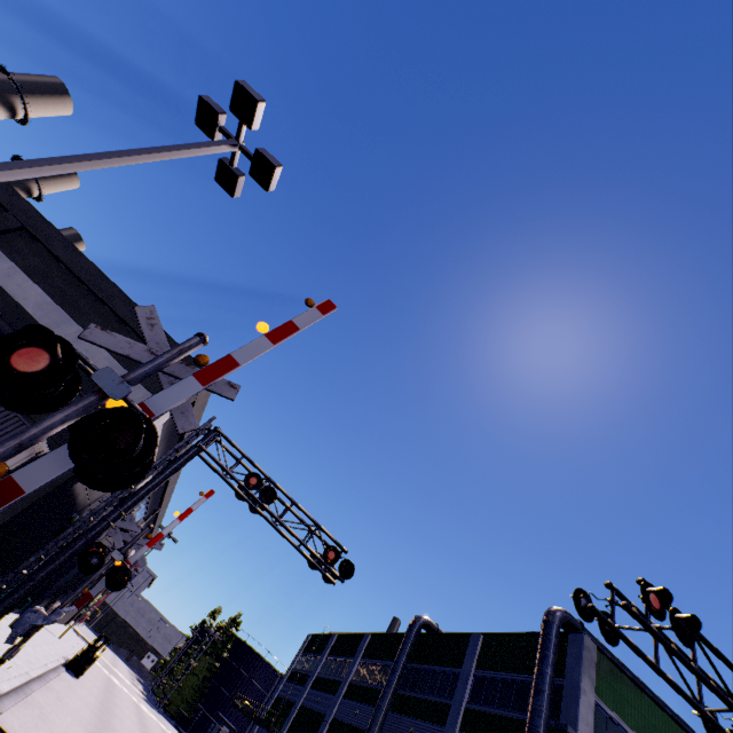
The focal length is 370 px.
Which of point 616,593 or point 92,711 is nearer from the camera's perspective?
point 616,593

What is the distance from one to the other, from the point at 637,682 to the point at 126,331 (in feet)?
105

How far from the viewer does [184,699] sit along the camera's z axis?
2080 inches

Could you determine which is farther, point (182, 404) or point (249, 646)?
point (249, 646)

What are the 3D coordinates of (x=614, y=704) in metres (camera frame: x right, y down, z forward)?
(12.66, 17.29, 18.72)

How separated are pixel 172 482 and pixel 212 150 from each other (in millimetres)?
26429

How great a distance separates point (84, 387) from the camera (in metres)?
14.7

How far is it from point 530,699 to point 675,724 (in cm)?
931

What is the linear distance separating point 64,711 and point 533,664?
2302 cm

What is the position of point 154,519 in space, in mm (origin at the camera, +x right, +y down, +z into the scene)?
(-20760, 14941, 35812)

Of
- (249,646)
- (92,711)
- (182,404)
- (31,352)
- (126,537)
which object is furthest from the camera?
(249,646)

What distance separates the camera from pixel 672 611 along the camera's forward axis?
25.3 feet

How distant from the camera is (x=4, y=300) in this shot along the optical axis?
590 inches

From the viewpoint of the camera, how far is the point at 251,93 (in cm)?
771

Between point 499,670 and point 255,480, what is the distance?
814 inches

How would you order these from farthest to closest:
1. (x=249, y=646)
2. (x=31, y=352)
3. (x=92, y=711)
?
(x=249, y=646)
(x=92, y=711)
(x=31, y=352)

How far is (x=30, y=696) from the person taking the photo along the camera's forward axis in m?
13.3

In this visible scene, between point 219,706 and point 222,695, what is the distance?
117 centimetres

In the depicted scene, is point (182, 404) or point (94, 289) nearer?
point (182, 404)

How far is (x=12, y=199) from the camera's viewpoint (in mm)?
17141

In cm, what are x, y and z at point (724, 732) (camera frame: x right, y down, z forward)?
(797, 814, 816)

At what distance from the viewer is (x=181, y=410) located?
4.62m

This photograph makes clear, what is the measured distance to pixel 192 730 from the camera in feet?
172
